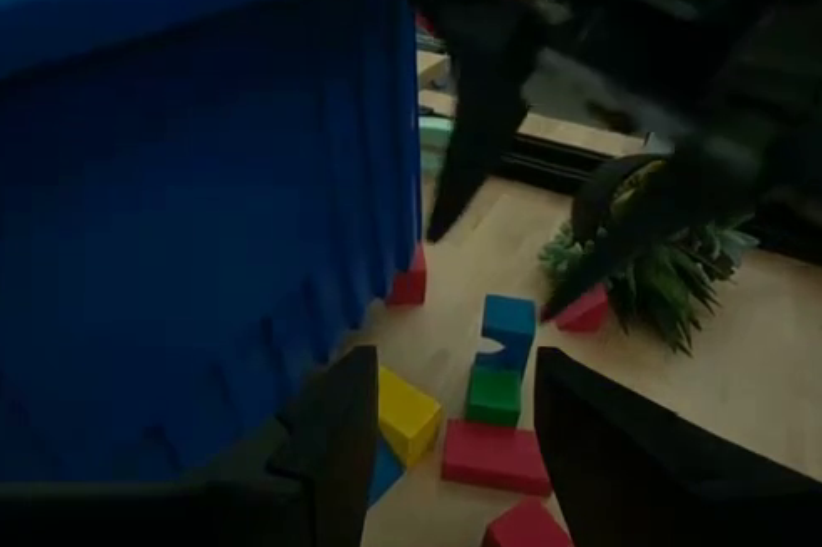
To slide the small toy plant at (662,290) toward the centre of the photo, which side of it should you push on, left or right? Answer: right
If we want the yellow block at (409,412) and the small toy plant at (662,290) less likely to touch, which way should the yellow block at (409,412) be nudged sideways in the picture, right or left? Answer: left
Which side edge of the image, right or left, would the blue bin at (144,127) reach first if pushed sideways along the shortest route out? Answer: left
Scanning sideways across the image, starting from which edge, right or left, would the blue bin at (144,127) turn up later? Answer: right
